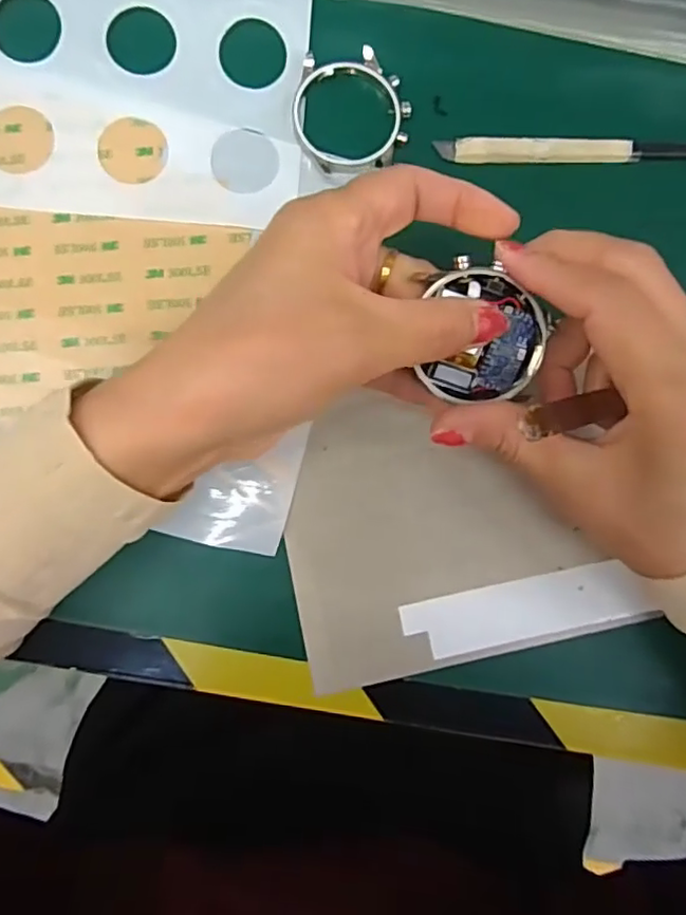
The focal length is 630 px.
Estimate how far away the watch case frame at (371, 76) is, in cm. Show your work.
Opposite edges: (362, 46), (362, 169)
Actual size: about 5.2 cm
Size in pixels = 169 - 46 = 123 px
Depth = focal length * actual size / size in pixels = 630 * 5.2 / 123 = 26.6 cm
